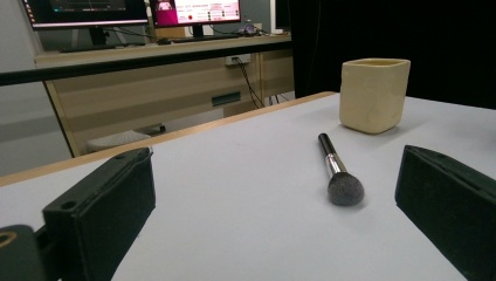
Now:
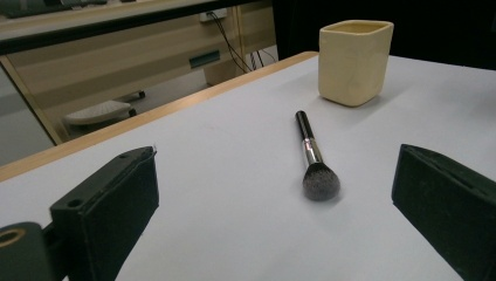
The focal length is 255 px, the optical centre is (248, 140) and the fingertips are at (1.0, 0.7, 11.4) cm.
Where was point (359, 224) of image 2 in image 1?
[385, 226]
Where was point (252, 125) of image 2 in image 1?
[276, 144]
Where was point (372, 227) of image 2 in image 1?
[398, 230]
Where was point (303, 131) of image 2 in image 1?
[326, 149]
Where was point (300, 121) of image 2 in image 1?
[322, 141]
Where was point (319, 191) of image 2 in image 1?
[345, 195]
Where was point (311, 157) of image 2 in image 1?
[335, 169]
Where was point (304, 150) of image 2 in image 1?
[327, 164]
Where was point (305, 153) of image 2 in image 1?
[329, 166]
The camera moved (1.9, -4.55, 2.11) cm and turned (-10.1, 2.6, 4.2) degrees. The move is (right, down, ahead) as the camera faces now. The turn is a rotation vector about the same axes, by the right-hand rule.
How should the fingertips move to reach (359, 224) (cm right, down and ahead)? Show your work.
In image 1: (385, 226)
Lens distortion: small
With the camera's turn undone = (385, 226) rotated by (10.1, -2.6, -4.2) degrees = (370, 168)
Disparity in y = 168 − 224 = -56 px
Pixels from centre = 168 − 140 = 28 px
Depth = (focal length × move down − pixels from centre × move ahead) / disparity = (255 × (-4.55) − 28 × 2.11) / (-56) = (-1160.25 − 59.08) / (-56) = -1219.33 / (-56) = 21.8 cm
Right of the camera = (x − centre x) × depth / focal length = (359 − 248) × 21.8 / 255 = 9.5 cm
Down from the camera = (y − centre y) × depth / focal length = (224 − 140) × 21.8 / 255 = 7.2 cm
Offset = (right, down, depth) − fingertips = (9.5, 7.2, 21.8) − (1.0, 0.7, 11.4) = (8.5, 6.5, 10.4) cm
If I closed now, would that point be between the fingertips? no
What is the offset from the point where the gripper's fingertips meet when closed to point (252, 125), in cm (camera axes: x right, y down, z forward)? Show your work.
In image 1: (276, 144)
Lens distortion: small
With the camera's turn undone = (276, 144) rotated by (10.1, -2.6, -4.2) degrees = (263, 97)
Disparity in y = 97 − 125 = -28 px
Pixels from centre = 97 − 140 = -43 px
Depth = (focal length × move down − pixels from centre × move ahead) / disparity = (255 × (-4.55) − (-43) × 2.11) / (-28) = (-1160.25 − (-90.73)) / (-28) = -1069.52 / (-28) = 38.2 cm
Right of the camera = (x − centre x) × depth / focal length = (252 − 248) × 38.2 / 255 = 0.6 cm
Down from the camera = (y − centre y) × depth / focal length = (125 − 140) × 38.2 / 255 = -2.2 cm
Offset = (right, down, depth) − fingertips = (0.6, -2.2, 38.2) − (1.0, 0.7, 11.4) = (-0.4, -2.9, 26.8) cm
If I closed now, would that point be between the fingertips? no
